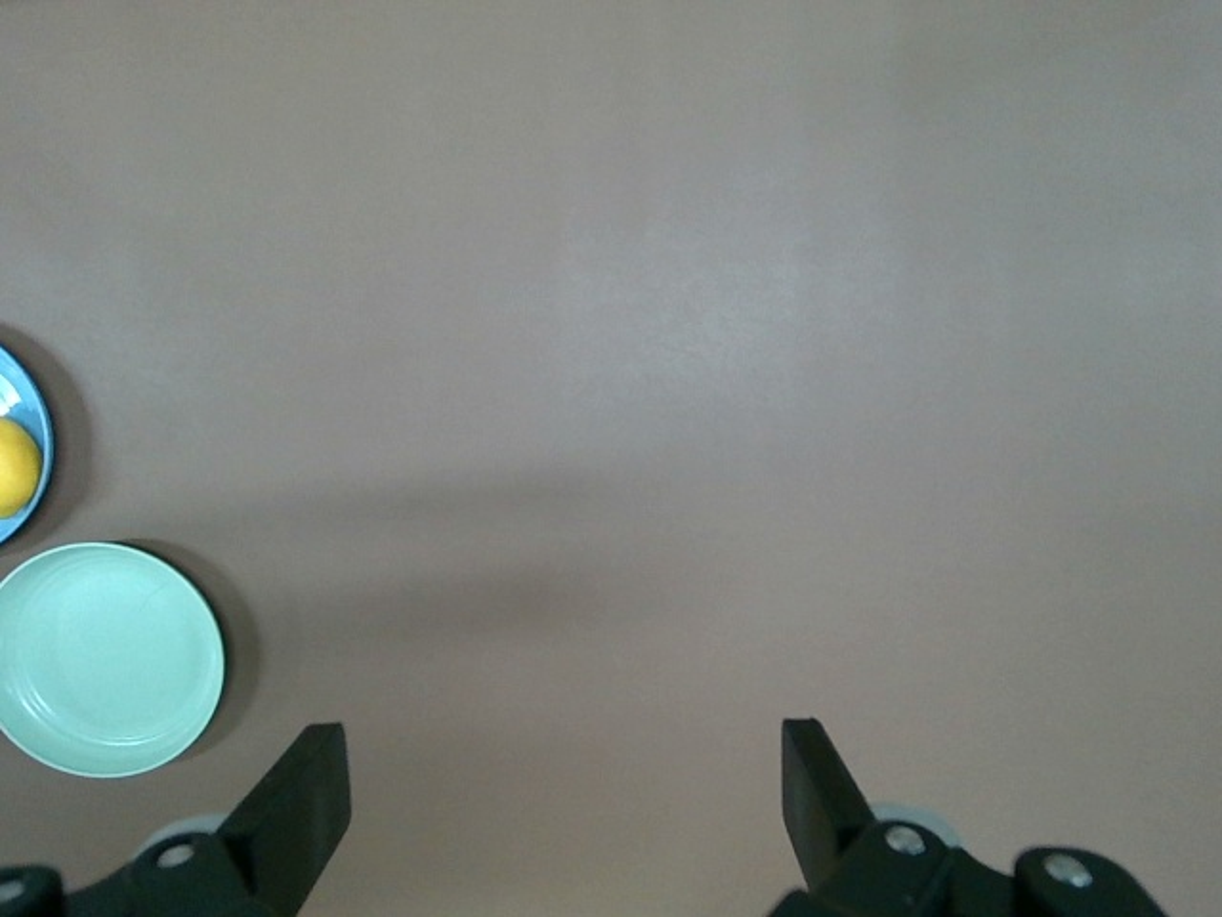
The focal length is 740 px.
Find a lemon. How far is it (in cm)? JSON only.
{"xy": [18, 465], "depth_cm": 56.6}
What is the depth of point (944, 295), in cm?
60.3
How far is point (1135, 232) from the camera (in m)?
0.599
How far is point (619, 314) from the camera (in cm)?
60.1
